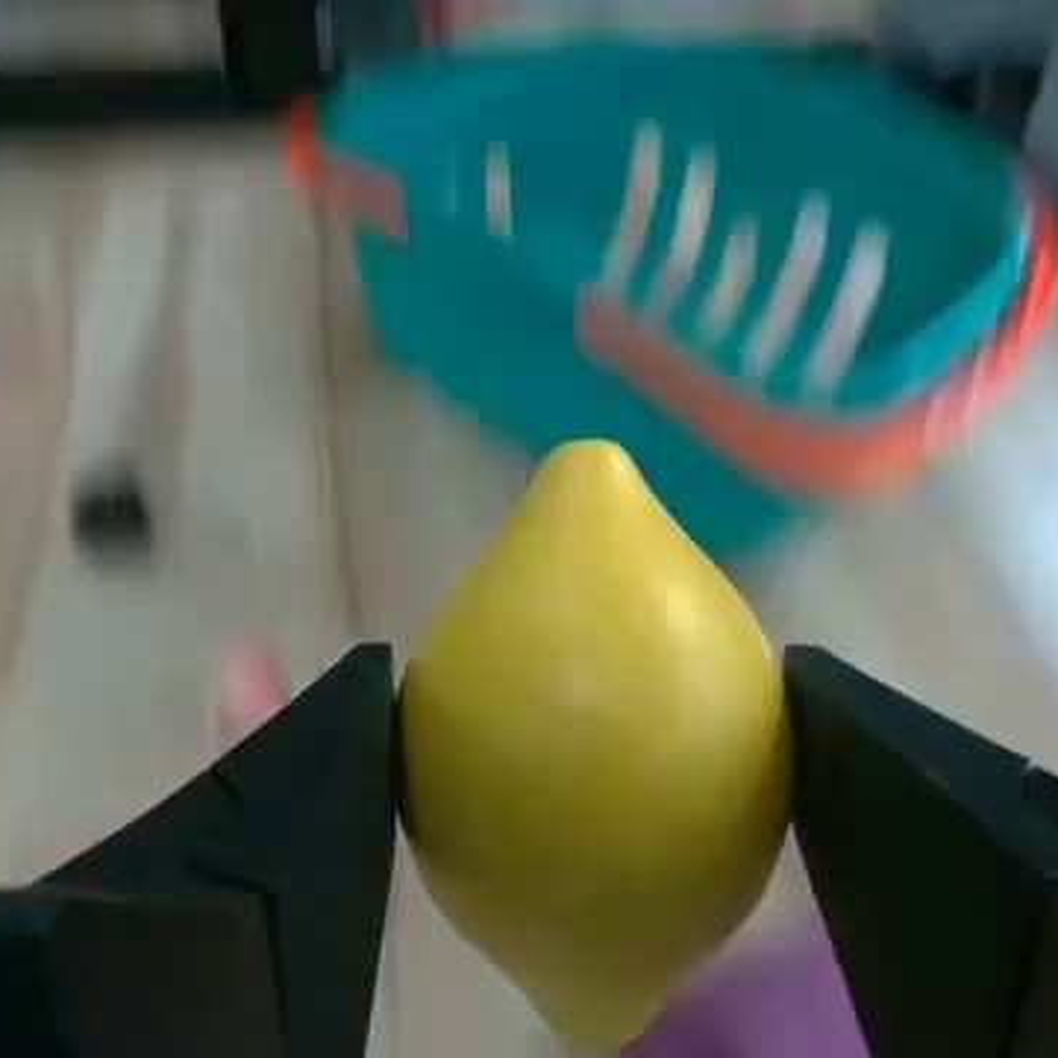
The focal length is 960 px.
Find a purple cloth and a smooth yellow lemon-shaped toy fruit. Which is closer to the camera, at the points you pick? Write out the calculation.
Purple cloth: pixel (765, 1009), depth ≈ 20.0 cm
Smooth yellow lemon-shaped toy fruit: pixel (595, 709), depth ≈ 8.7 cm
Compare the depths: 8.7 < 20.0
Answer: smooth yellow lemon-shaped toy fruit
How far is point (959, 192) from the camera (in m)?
0.310
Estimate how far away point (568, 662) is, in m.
0.089
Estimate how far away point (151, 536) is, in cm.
32.0
